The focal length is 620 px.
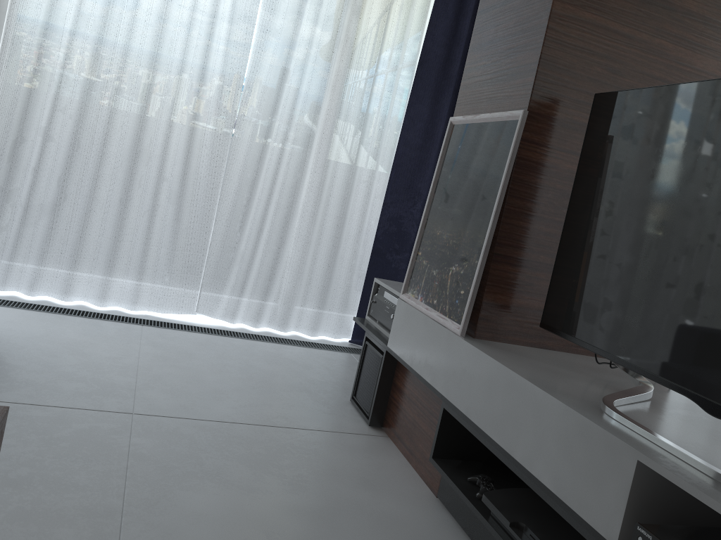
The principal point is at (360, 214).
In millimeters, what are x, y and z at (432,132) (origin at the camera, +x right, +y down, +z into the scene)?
(411, -468, 3546)

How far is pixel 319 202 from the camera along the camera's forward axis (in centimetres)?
342

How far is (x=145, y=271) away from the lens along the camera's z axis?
10.4ft

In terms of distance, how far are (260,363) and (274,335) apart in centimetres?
55

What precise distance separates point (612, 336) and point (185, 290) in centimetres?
230

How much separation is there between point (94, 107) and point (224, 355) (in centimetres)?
137

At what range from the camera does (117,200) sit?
3.11 meters

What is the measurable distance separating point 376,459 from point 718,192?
4.41 ft

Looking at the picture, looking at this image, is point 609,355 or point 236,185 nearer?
point 609,355

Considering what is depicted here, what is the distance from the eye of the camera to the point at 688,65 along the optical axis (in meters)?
2.02

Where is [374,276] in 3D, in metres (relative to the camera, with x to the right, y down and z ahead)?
(0.08, 0.36, 3.57)

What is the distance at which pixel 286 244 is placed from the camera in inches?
133

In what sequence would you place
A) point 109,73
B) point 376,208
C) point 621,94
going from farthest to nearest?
point 376,208 → point 109,73 → point 621,94

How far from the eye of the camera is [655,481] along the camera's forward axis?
1175mm

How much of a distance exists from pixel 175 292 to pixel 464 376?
6.33 ft

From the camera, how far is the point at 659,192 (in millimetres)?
1507

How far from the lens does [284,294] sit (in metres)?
3.43

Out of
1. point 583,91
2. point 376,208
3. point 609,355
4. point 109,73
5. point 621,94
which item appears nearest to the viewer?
point 609,355

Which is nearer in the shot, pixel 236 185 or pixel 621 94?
pixel 621 94

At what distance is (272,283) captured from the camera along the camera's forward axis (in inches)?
133

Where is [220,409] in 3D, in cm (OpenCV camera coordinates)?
(-50, 69, 220)

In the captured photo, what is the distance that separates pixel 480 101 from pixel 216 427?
4.63ft

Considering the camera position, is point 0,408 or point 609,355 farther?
point 609,355
